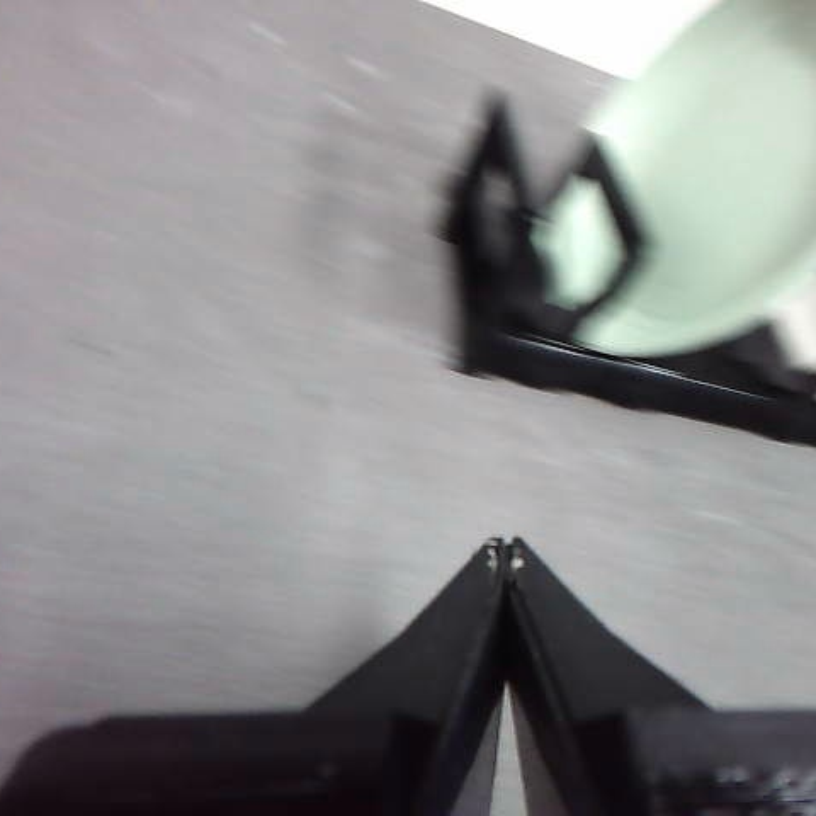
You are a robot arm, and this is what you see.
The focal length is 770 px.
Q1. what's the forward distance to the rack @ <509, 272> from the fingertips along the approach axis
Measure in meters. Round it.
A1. 0.18

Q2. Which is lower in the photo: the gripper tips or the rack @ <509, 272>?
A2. the gripper tips

